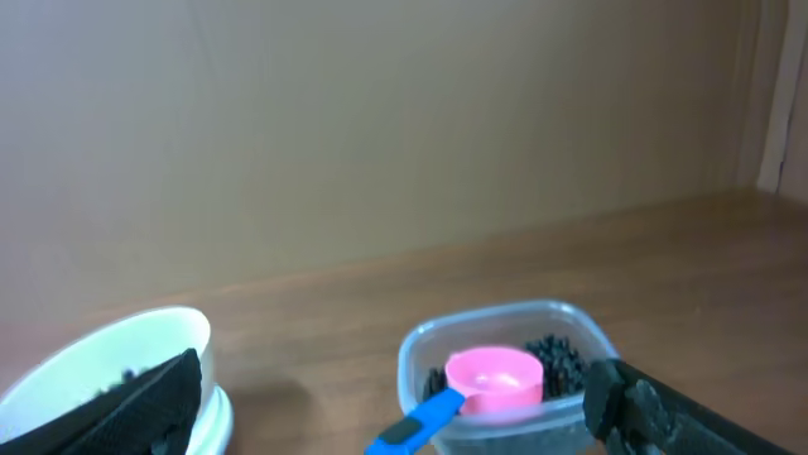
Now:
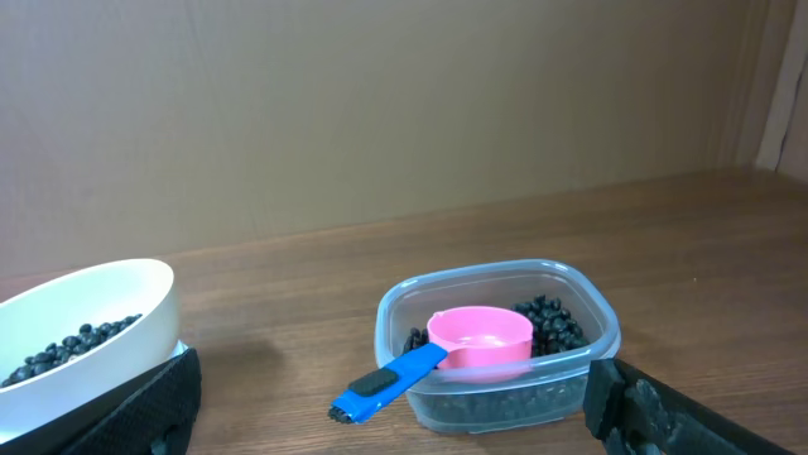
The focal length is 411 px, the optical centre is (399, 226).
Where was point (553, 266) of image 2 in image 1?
[560, 307]
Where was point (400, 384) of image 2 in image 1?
[425, 432]
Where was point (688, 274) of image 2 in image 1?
[691, 305]
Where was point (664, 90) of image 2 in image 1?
[662, 121]
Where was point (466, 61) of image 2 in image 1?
[470, 103]
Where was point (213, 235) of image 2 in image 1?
[237, 274]
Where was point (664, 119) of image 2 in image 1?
[663, 148]
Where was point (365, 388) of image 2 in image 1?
[394, 437]
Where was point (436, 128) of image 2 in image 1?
[444, 166]
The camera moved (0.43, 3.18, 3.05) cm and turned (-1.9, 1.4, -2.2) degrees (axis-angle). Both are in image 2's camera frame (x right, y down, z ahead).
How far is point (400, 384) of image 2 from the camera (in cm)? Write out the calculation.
In image 1: (425, 432)
Lens distortion: small
With the camera's turn undone = (425, 432) rotated by (1.9, -1.4, 2.2) degrees = (407, 416)
Shift in y = 416 - 384 = 32 px
Pixels from centre = 416 - 226 = 190 px
Depth = (focal length * move down - pixels from centre * move ahead) / shift = (411 * 3.18 - 190 * 3.05) / 32 = (1306.98 - 579.5) / 32 = 727.48 / 32 = 22.7 cm
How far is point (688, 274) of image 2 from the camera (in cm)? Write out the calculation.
In image 1: (691, 305)
Lens distortion: small
With the camera's turn undone = (691, 305) rotated by (1.9, -1.4, 2.2) degrees = (672, 300)
Shift in y = 300 - 274 = 26 px
Pixels from centre = 300 - 226 = 74 px
Depth = (focal length * move down - pixels from centre * move ahead) / shift = (411 * 3.18 - 74 * 3.05) / 26 = (1306.98 - 225.7) / 26 = 1081.28 / 26 = 41.6 cm
